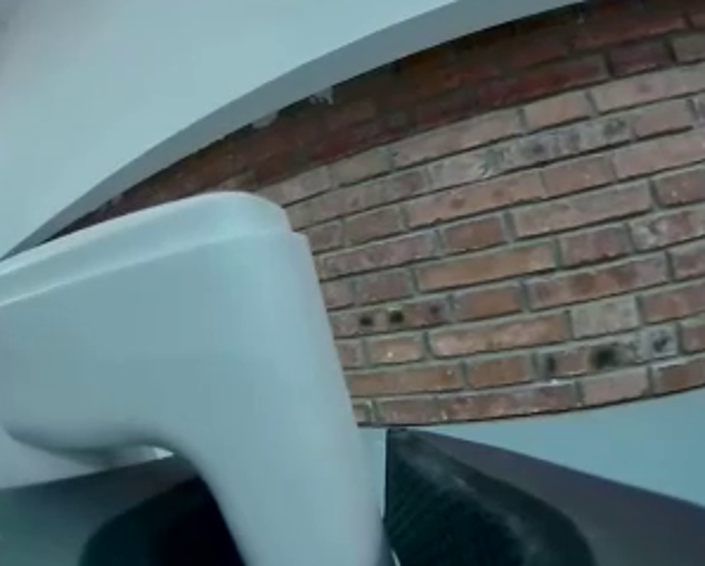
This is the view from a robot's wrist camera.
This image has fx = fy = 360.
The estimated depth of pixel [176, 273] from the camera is 2.4 inches.
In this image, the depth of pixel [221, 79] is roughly 24.7 inches.
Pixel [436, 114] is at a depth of 22.6 inches.
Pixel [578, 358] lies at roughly 19.4 inches from the camera.
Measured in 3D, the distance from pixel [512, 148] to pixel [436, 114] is 5.7 inches.
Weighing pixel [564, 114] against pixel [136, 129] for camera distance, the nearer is pixel [564, 114].
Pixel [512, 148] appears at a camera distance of 20.7 inches.
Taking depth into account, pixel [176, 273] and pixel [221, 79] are 29.0 inches apart.
